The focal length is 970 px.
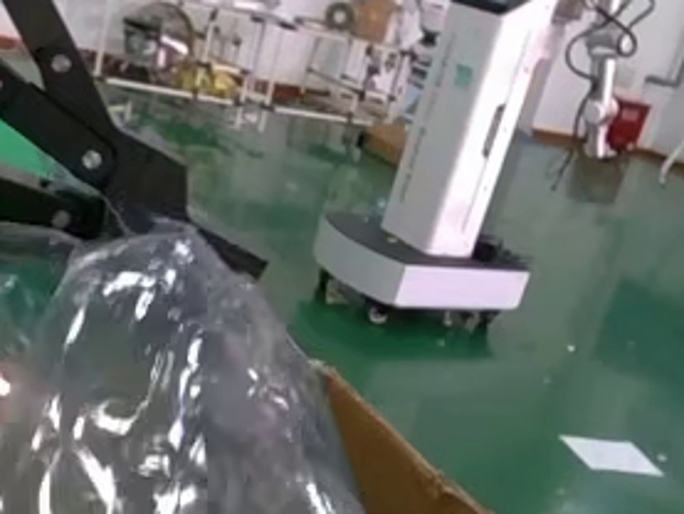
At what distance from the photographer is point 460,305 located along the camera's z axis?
3.281 m

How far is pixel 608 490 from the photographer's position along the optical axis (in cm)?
253.0

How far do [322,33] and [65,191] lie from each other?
20.276 ft

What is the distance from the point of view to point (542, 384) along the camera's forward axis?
3.107 meters

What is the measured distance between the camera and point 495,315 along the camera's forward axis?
3591mm

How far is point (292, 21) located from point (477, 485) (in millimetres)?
4406

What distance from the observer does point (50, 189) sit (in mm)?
225

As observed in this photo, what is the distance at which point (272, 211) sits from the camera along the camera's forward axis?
421.4 cm

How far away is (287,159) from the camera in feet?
17.123

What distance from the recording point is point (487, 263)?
335.2cm

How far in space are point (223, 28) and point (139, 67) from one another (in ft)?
2.189

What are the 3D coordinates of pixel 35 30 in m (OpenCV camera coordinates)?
(-0.067, -0.050, 0.209)

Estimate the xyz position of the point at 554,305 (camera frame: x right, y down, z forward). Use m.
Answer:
(0.835, 0.194, 3.945)

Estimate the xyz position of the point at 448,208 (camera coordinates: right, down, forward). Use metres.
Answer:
(0.336, -0.154, 3.191)

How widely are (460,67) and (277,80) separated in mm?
3520

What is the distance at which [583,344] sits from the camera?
3.597 metres
